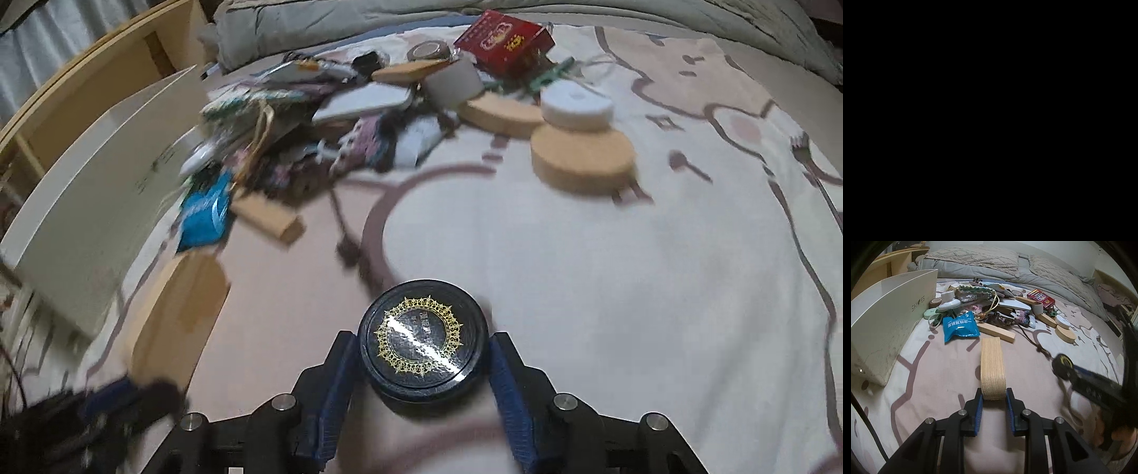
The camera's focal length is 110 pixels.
**So how far away from us is the blue packet at (960, 325) in this picture? No need to be exact. Tell me briefly.**
183 mm.

**Camera distance of the rounded wooden block at (993, 366)? No need to be exact. Tell me briefly.**
I'd estimate 112 mm.

**More than 200 mm between the camera and the point at (994, 272)? (Y/N)**
Y

**depth of the wooden stick at (995, 331)
No need to be exact. Tell me briefly.**
196 mm from the camera.

**The point at (976, 271): how much farther than the tin at (1062, 366)? No need to be exact. Tell me briefly.**
Approximately 367 mm.

**Is the point at (1026, 422) out past 110 mm from the camera? (Y/N)**
N

**In terms of depth, which comes first from the camera: the point at (961, 347) or the point at (1071, 337)? Tell me briefly.**
The point at (961, 347), I think.

